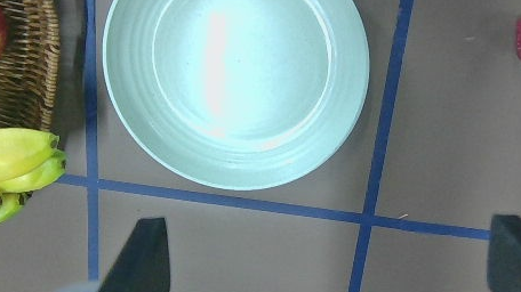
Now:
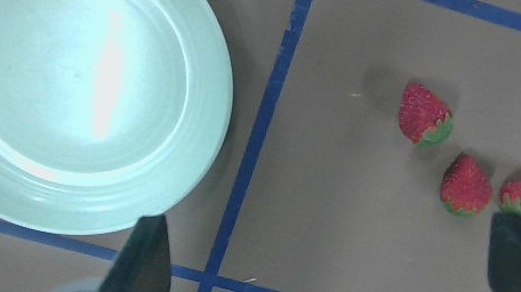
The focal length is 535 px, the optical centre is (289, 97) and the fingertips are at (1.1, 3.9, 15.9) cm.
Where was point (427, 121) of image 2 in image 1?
out of view
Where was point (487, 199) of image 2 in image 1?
out of view
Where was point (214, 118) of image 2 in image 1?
[354, 77]
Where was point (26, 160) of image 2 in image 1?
[210, 136]
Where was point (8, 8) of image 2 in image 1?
[182, 17]
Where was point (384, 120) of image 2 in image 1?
[503, 54]
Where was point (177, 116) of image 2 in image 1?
[324, 82]
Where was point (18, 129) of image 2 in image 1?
[200, 112]
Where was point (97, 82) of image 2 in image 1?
[256, 64]
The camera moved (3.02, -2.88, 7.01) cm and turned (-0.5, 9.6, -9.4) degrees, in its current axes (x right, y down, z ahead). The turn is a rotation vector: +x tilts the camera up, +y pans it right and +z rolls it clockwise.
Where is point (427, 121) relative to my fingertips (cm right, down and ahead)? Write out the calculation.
Same point in image 1: out of view, so can't triangulate
Depth ≈ 31.7 cm
Right of the camera = (x - centre x) × depth / focal length = (427 - 289) × 31.7 / 535 = 8.2 cm
Down from the camera = (y - centre y) × depth / focal length = (121 - 97) × 31.7 / 535 = 1.4 cm
From the fingertips = (right, down, depth) - fingertips = (8.2, 1.4, 31.7) - (1.1, 3.9, 15.9) = (7.1, -2.5, 15.8) cm
Between the fingers? no
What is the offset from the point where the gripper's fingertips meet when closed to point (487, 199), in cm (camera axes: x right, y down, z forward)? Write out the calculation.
Same point in image 1: out of view, so can't triangulate
Depth ≈ 34.1 cm
Right of the camera = (x - centre x) × depth / focal length = (487 - 289) × 34.1 / 535 = 12.6 cm
Down from the camera = (y - centre y) × depth / focal length = (199 - 97) × 34.1 / 535 = 6.5 cm
From the fingertips = (right, down, depth) - fingertips = (12.6, 6.5, 34.1) - (1.1, 3.9, 15.9) = (11.5, 2.6, 18.2) cm
Between the fingers? no
